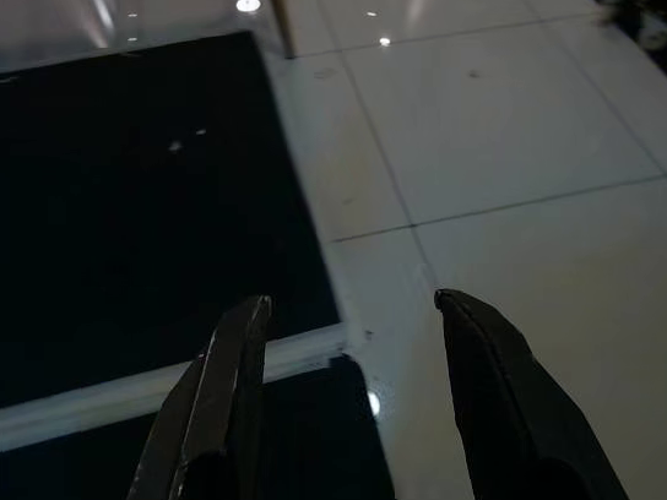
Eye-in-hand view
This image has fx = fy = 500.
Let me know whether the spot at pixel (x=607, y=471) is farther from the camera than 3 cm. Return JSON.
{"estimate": true}
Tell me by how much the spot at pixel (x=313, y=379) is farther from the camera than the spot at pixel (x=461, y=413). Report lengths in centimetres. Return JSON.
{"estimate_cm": 71.2}
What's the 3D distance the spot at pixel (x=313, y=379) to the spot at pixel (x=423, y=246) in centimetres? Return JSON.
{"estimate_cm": 32.2}
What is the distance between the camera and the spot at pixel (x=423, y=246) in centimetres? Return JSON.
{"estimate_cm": 94.4}
